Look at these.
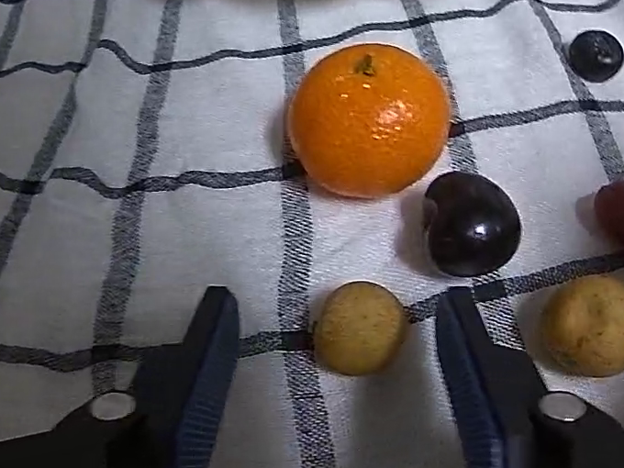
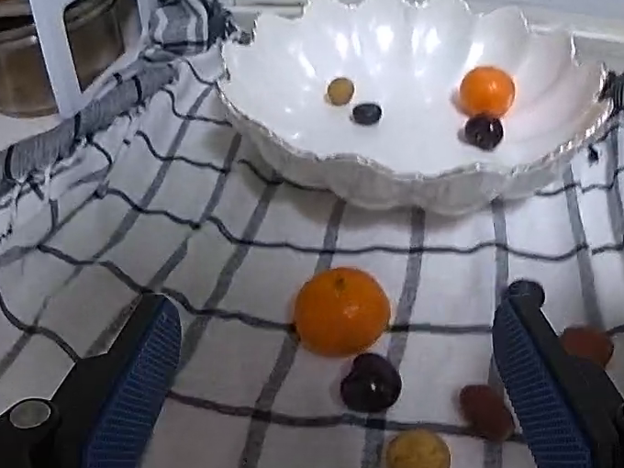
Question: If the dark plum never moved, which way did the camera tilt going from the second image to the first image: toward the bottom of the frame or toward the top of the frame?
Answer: toward the bottom of the frame

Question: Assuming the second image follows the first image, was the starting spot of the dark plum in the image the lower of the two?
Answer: no

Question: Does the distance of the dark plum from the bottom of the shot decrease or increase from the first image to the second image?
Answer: decrease

